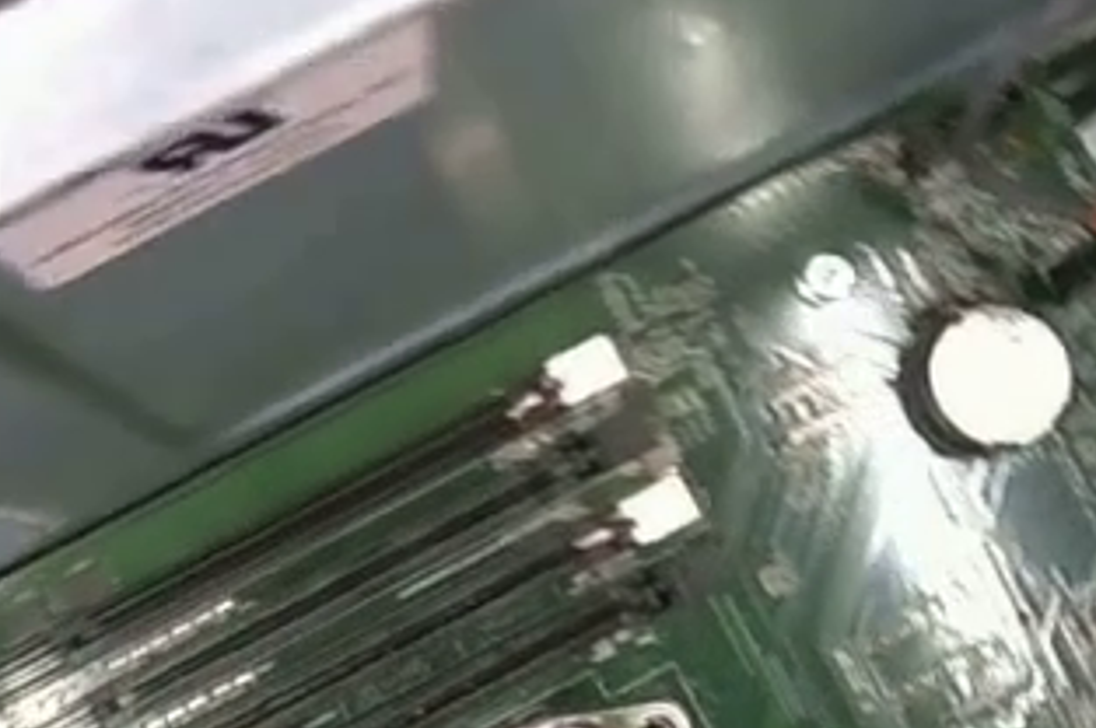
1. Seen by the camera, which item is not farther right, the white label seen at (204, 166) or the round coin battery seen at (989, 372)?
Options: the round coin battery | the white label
the white label
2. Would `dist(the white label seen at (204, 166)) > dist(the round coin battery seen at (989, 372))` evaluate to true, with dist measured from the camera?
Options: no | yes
no
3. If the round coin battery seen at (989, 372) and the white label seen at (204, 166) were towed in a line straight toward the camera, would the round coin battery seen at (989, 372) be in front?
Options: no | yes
no
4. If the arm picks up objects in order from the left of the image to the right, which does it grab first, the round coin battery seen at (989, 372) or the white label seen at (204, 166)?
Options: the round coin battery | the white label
the white label
